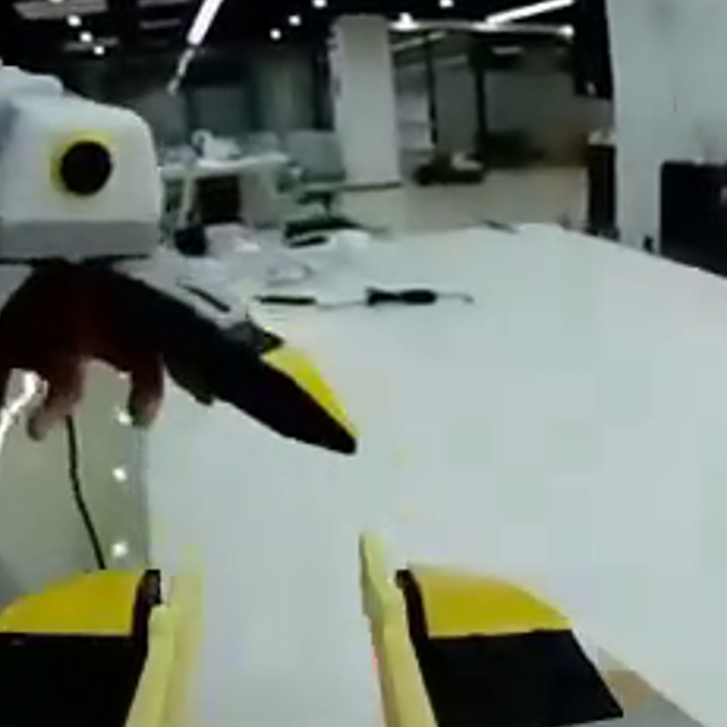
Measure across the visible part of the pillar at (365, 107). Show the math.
True span ≈ 165.3 cm
Edge pixels: (359, 16), (370, 182)
Apparent span = √((370 − 359)² + (182 − 16)²) = 166 px
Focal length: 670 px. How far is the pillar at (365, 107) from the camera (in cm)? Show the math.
Depth = focal length × true span ÷ apparent span = 670 × 165.3 ÷ 166 = 667.2 cm
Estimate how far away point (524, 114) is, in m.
5.899
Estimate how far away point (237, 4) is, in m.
5.823
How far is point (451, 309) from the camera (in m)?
1.197
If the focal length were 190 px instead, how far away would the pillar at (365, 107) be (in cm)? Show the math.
Depth = focal length × true span ÷ apparent span = 190 × 165.3 ÷ 166 = 189.2 cm
